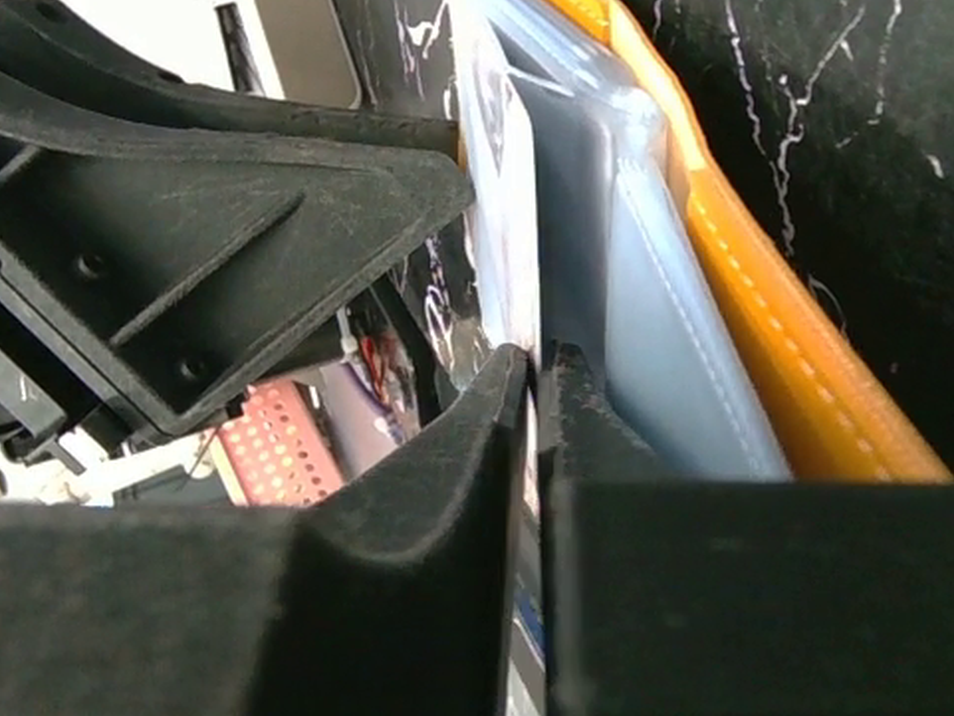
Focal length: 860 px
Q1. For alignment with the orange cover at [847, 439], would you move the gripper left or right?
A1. right

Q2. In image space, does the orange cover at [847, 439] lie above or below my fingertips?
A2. below

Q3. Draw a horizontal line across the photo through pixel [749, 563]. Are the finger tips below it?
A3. no

